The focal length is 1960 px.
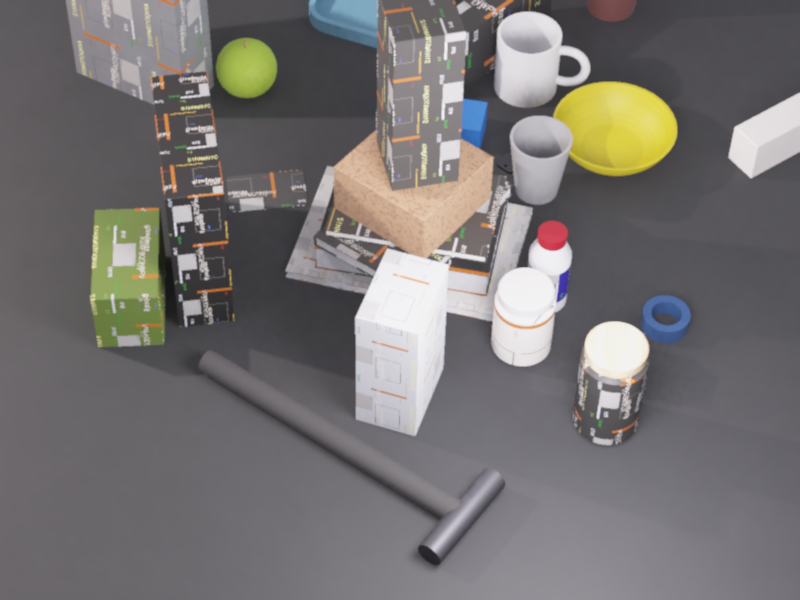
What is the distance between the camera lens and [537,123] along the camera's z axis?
2145 mm

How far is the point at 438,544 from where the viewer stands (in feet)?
6.08

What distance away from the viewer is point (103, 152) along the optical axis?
2209 millimetres

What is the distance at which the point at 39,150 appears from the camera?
220.9cm

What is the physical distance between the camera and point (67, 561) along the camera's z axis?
186.5 centimetres

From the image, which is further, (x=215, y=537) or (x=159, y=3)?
(x=159, y=3)

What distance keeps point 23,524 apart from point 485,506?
0.45 metres

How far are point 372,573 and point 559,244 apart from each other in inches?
15.44

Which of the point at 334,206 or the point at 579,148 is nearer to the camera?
the point at 334,206

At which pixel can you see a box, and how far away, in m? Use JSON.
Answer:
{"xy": [400, 341], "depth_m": 1.855}

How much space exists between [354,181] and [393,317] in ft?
0.71

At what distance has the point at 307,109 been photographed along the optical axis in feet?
7.41

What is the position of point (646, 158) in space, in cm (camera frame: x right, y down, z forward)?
(27.7, -15.9, 220.4)

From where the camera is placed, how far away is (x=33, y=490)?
1.92 meters

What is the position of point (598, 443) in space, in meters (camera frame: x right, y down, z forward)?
(0.198, 0.143, 1.954)

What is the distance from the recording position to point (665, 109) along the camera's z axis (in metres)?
2.21

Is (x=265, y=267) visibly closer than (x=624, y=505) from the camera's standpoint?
No

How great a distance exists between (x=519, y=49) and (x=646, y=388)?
488 millimetres

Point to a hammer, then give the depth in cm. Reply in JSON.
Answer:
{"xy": [367, 458], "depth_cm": 191.7}
